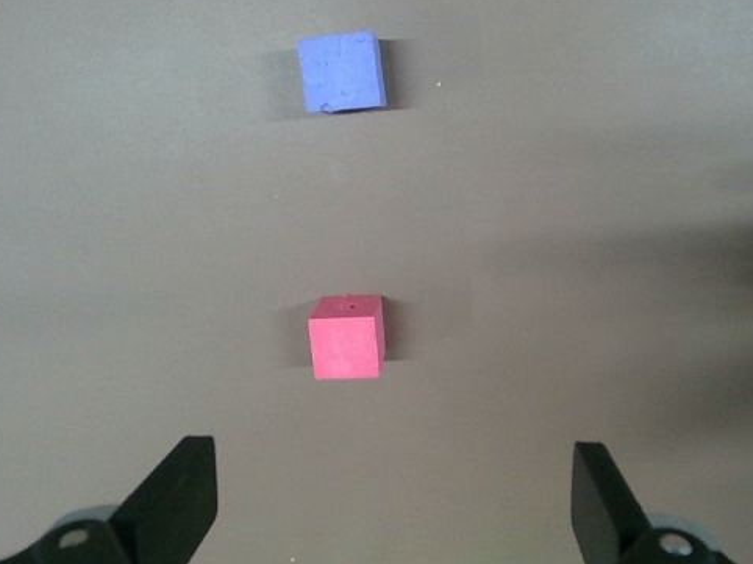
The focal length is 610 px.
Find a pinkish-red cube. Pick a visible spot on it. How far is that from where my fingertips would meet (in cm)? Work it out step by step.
Where the fingertips would meet: at (394, 476), depth: about 16.4 cm
Pinkish-red cube: at (347, 339), depth: about 54.5 cm
Forward = object depth - fingertip depth = 54.5 - 16.4 = 38.1 cm
Right of the fingertips: about -6.6 cm
Down from the fingertips: about 2.1 cm
Total distance = sqrt(forward^2 + right^2 + down^2) = sqrt(38.1^2 + (-6.6)^2 + 2.1^2) = 38.7 cm
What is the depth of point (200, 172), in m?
0.566
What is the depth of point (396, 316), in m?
0.599
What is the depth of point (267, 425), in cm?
62.9
